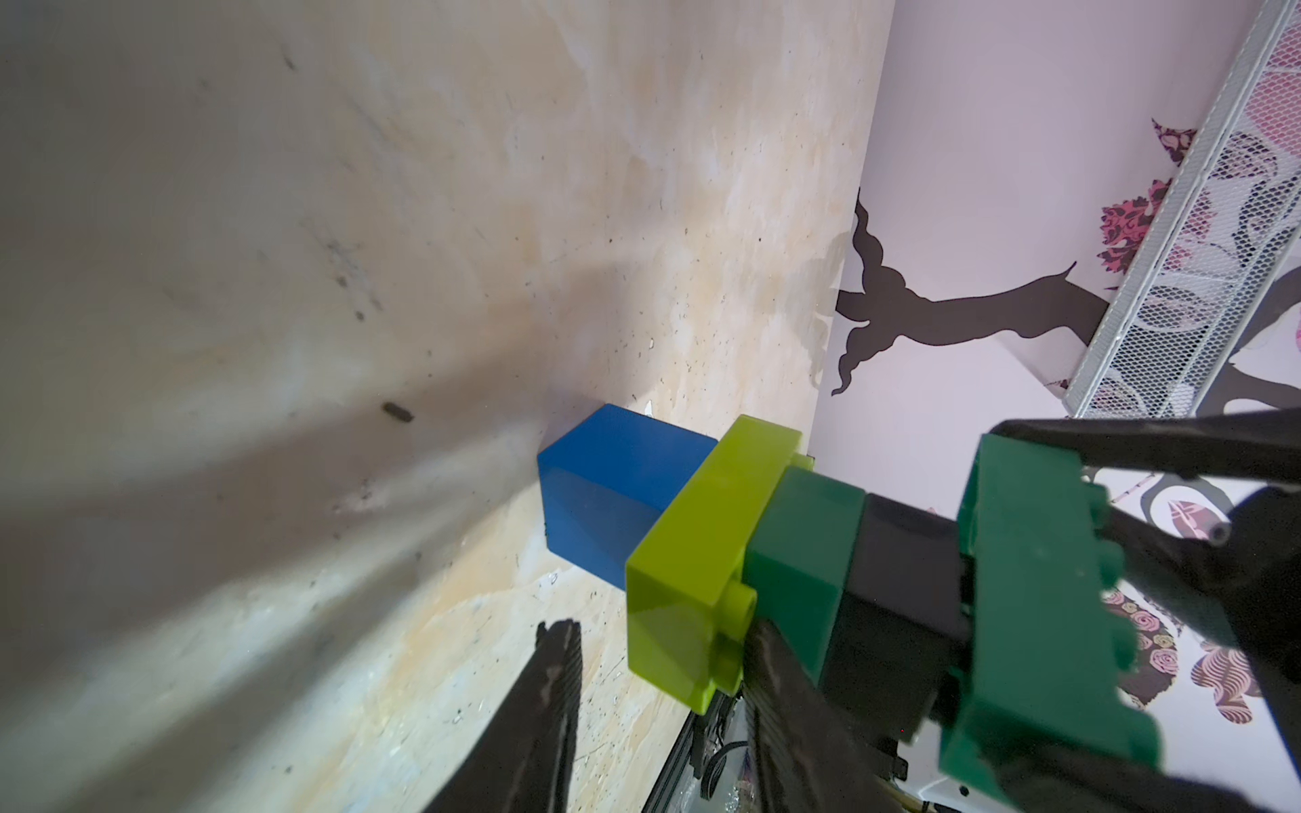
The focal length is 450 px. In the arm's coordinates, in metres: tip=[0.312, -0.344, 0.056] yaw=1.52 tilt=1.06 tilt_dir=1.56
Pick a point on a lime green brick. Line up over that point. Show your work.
Lime green brick: pixel (688, 597)
Going straight down, the gripper lands at: (655, 647)
Offset right in the picture ~ -0.001 m
Offset up in the picture ~ 0.018 m
Picture right, in the arm's axes = (cos(yaw), sin(yaw)) = (cos(1.52), sin(1.52)) = (0.051, 0.999)
Picture up, in the arm's axes = (-sin(yaw), cos(yaw)) = (-0.999, 0.051)
Move = offset right * picture right + offset up * picture up = -0.001 * (0.051, 0.999) + 0.018 * (-0.999, 0.051) = (-0.018, 0.000) m
Target = tip + move = (0.312, -0.344) + (-0.018, 0.000) = (0.294, -0.344) m
Distance to move = sqrt((-0.018)**2 + 0.000**2) = 0.018 m
Lined up to begin with (within 0.02 m)? 0.018 < 0.02, so yes
